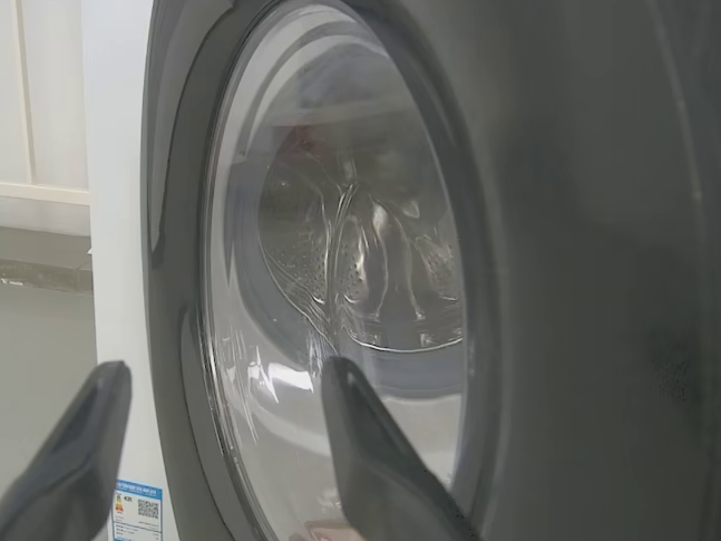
Operator: Could you estimate how far pixel (124, 253) is from the camera?
Robot: Around 0.454 m.
Operator: Roughly how far is pixel (124, 253) from pixel (124, 27) in the actual scene?
Robot: Around 0.187 m.
Operator: Which is closer to where the photo was taken from, pixel (39, 404) or pixel (101, 26)?
Robot: Looks like pixel (101, 26).
Operator: how far away is pixel (99, 1) from the camera in this shot
Robot: 0.389 m from the camera.
